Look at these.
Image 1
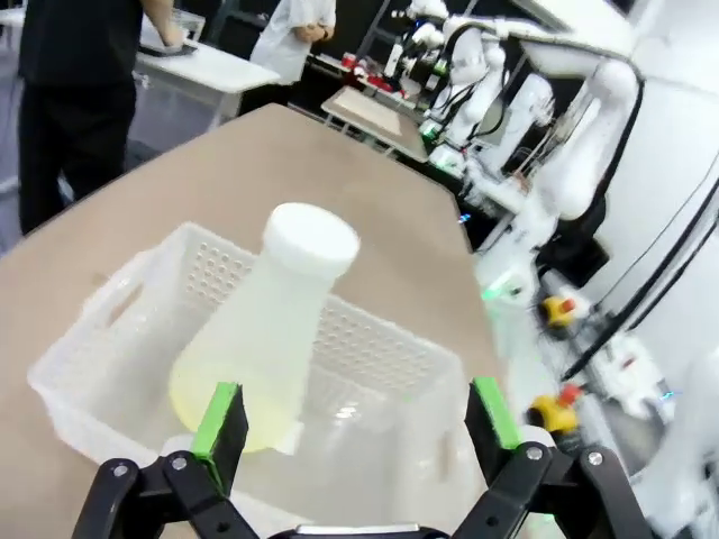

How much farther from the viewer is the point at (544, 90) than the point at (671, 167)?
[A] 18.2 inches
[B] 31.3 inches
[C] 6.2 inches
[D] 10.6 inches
B
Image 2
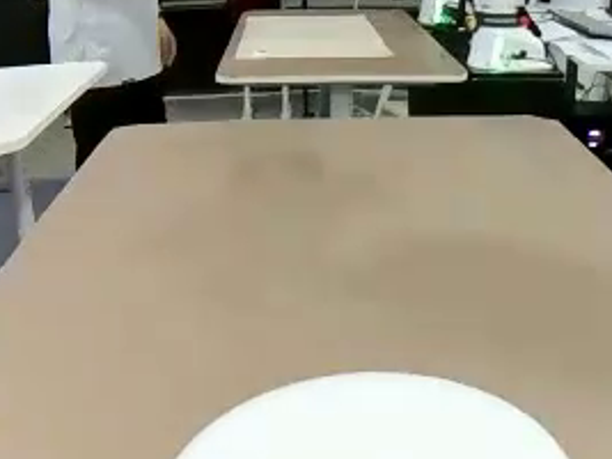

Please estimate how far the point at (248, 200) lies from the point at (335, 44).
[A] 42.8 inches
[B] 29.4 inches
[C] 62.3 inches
C
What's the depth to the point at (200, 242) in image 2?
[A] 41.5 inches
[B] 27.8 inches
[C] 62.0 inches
B
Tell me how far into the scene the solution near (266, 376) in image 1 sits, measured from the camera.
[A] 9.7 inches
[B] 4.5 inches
A
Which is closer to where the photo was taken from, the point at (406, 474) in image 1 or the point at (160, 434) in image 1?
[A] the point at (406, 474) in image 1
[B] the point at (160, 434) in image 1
B
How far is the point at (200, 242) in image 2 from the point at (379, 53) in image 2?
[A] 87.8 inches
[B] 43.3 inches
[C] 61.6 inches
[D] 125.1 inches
C
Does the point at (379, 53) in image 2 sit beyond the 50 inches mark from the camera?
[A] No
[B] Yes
B
